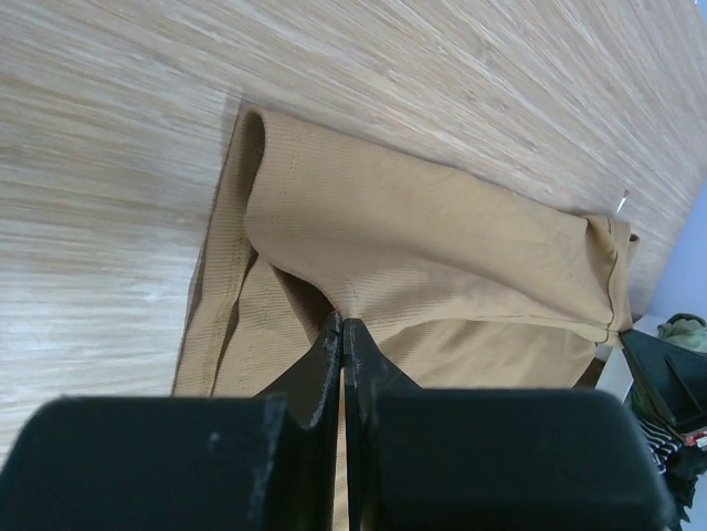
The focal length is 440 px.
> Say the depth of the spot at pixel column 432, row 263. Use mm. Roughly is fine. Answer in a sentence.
The estimated depth of the spot at pixel column 432, row 263 from the camera is 244 millimetres.
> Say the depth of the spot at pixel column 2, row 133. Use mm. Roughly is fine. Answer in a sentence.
The estimated depth of the spot at pixel column 2, row 133 from the camera is 126 millimetres.
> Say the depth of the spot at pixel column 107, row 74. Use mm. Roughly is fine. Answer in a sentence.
The estimated depth of the spot at pixel column 107, row 74 from the camera is 137 millimetres.
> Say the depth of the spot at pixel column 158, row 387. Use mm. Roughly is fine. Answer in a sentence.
The estimated depth of the spot at pixel column 158, row 387 from the camera is 188 millimetres.
